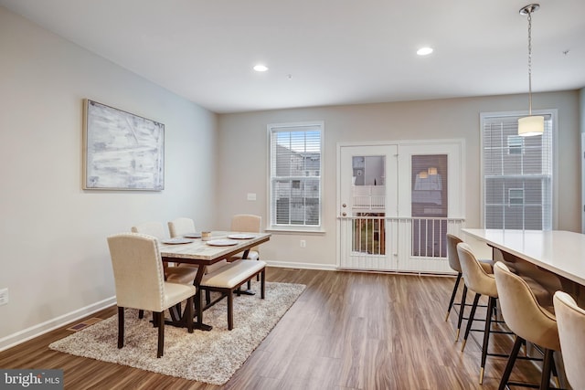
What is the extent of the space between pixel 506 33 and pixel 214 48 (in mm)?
2694

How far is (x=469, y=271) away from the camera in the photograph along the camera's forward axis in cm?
225

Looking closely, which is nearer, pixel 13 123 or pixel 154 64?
pixel 13 123

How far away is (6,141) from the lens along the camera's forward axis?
95.8 inches

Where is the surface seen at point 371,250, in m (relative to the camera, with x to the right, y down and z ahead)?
(1.26, 0.89, 4.92)

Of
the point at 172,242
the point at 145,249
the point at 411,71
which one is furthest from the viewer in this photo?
the point at 411,71

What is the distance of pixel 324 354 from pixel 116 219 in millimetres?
2638

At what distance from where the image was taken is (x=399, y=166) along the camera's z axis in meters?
4.81

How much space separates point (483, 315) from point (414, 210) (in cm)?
193

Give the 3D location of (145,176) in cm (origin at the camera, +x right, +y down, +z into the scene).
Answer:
(-182, -23, 383)

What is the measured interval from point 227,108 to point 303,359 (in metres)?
4.15

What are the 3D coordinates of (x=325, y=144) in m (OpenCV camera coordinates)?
(0.55, -0.83, 5.09)

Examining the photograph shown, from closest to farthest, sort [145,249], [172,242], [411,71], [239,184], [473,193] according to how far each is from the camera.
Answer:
[145,249]
[172,242]
[411,71]
[473,193]
[239,184]

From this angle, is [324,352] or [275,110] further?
[275,110]

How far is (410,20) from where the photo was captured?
2555 millimetres

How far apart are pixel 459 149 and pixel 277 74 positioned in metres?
2.93

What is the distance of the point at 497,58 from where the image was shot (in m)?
3.26

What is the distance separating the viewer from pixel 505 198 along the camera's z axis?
14.7 feet

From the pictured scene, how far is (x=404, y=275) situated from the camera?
4734 millimetres

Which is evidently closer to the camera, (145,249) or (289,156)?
(145,249)

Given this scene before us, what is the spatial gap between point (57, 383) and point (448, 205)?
481 centimetres

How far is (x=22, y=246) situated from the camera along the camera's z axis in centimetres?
254

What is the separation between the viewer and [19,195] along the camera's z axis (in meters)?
2.52
